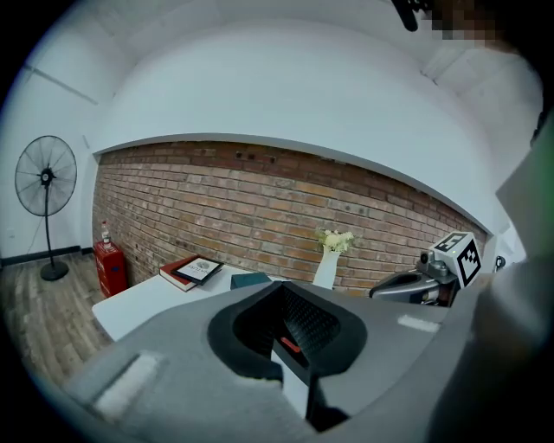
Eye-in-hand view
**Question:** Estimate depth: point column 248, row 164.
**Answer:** Around 67.9 centimetres.

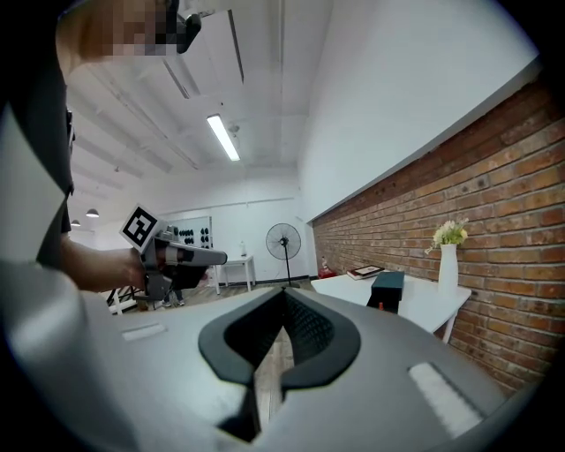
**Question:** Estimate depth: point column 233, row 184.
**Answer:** Around 343.2 centimetres.

